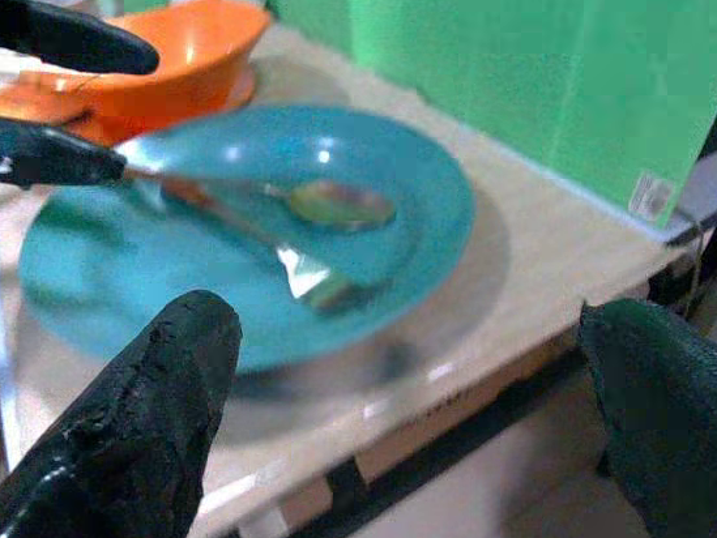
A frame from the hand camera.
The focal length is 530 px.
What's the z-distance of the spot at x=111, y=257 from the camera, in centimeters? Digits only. 28.2
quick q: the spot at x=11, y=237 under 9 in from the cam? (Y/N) N
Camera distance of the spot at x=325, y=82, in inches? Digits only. 18.0
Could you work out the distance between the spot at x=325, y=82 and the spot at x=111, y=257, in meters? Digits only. 0.255
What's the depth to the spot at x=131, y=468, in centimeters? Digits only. 6.3
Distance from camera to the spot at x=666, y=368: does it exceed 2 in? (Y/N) Y
